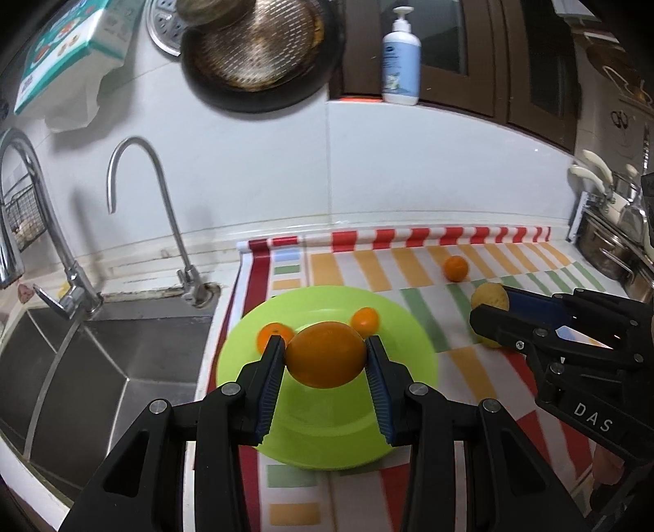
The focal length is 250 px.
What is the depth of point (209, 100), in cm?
25.7
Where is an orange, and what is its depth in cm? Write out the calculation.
Location: (325, 355)
Endpoints: (287, 368), (363, 342)
Apparent size = √((363 − 287)² + (368 − 342)²) = 80 px
Real size ≈ 3.6 cm
Distance from the camera = focal length × real size ÷ apparent size = 250 × 3.6 ÷ 80 = 11.2 cm
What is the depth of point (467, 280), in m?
0.353
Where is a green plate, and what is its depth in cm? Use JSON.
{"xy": [321, 429], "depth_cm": 18.9}
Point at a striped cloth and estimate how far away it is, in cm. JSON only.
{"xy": [391, 263], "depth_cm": 39.6}
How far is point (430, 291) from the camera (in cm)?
33.9
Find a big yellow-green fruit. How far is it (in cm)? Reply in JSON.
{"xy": [491, 294], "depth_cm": 12.4}
